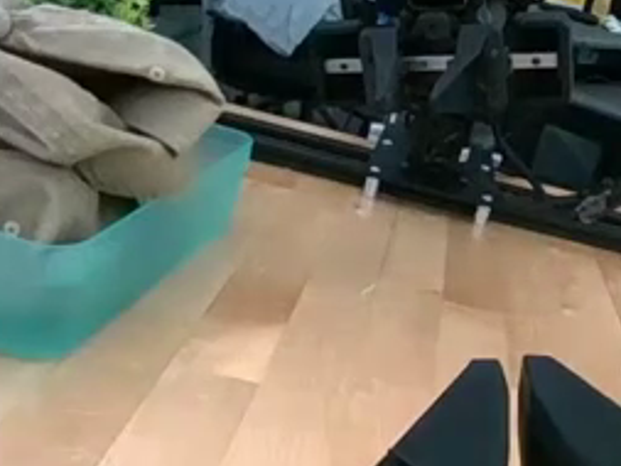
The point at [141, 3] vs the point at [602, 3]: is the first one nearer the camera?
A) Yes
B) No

A

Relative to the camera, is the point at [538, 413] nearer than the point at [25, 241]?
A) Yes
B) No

A

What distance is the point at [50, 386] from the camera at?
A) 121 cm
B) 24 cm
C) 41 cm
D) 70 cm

C

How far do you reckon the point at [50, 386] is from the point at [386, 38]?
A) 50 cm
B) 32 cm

B

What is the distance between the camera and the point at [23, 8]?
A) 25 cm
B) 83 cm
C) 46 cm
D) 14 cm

C

